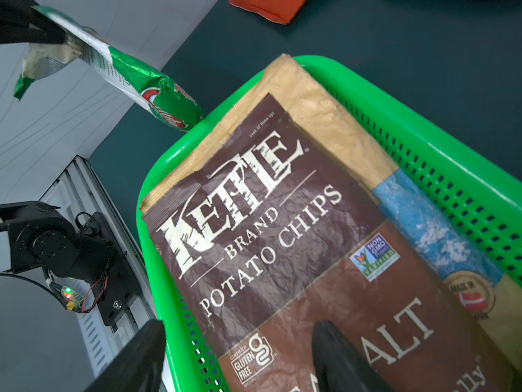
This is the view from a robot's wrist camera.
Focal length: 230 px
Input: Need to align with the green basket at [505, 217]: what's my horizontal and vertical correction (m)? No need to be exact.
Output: 0.17 meters to the right, 0.01 meters up.
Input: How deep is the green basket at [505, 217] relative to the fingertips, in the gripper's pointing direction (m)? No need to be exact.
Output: Roughly 0.07 meters.
